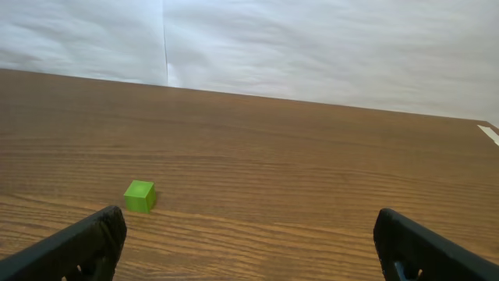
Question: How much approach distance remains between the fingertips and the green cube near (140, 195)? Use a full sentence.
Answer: Along the tool axis, the green cube near (140, 195) sits beyond the tool tip by 135 millimeters.

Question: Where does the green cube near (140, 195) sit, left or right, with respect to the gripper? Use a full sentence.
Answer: To grasp the green cube near (140, 195), the jaws have to slide left.

